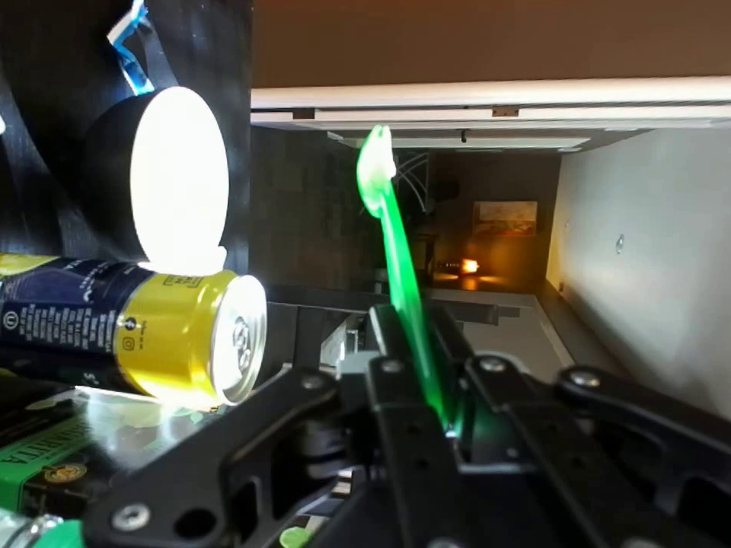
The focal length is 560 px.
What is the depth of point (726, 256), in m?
2.87
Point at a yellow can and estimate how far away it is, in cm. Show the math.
Pixel: (113, 326)
Endpoints: (88, 385), (99, 260)
Size in the image = √((99 − 88)² + (385 − 260)²) = 125 px
Actual size ≈ 5.3 cm
Depth = focal length × actual size ÷ size in the image = 560 × 5.3 ÷ 125 = 23.7 cm
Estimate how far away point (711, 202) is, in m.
3.08
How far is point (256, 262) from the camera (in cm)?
268.2
